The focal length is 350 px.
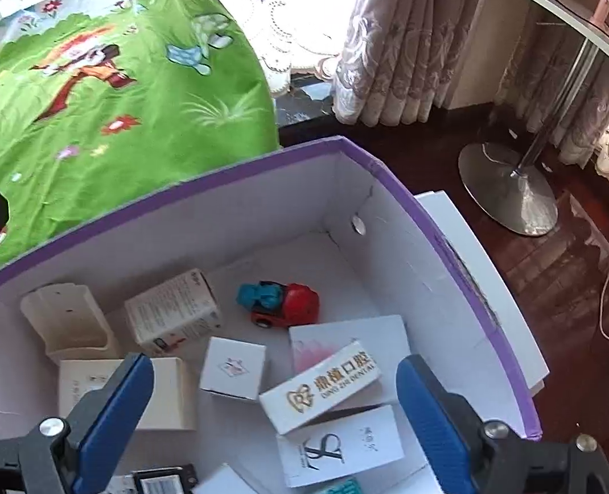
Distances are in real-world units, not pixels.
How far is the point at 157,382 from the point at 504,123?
162.2 centimetres

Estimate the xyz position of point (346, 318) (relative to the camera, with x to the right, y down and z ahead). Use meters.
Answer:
(0.036, 0.060, 0.292)

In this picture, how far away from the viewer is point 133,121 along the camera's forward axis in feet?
0.852

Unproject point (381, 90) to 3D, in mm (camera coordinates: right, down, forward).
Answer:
(230, -457, 938)

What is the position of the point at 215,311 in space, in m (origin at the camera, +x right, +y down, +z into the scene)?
(-0.065, 0.048, 0.251)

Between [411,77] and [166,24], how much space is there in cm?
79.6

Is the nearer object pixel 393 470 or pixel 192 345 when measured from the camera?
pixel 393 470

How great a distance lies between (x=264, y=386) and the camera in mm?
255

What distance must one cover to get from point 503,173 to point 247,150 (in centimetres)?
114.6

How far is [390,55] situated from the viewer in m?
0.835

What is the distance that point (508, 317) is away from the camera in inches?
11.84

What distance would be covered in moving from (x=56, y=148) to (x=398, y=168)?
1.014 metres

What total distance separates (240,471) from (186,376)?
8.3 centimetres

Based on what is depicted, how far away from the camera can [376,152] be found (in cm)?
111.8

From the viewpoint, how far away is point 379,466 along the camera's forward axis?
0.216 meters

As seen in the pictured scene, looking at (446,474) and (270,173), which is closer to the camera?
(446,474)

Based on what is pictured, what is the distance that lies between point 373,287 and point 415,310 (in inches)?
2.17

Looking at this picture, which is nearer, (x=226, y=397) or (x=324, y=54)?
(x=226, y=397)

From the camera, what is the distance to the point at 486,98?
4.018ft

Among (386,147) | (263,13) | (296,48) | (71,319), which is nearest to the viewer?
(71,319)

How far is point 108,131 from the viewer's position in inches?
10.01

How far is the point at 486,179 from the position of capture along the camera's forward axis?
1.094 m

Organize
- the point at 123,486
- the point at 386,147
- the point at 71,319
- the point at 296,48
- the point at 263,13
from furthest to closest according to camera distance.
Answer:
the point at 386,147
the point at 296,48
the point at 263,13
the point at 71,319
the point at 123,486
